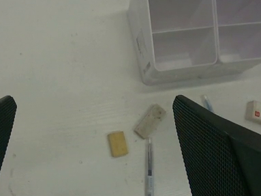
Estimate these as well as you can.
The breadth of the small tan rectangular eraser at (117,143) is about 1.0 inches.
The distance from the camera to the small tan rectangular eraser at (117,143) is 14.9 inches.
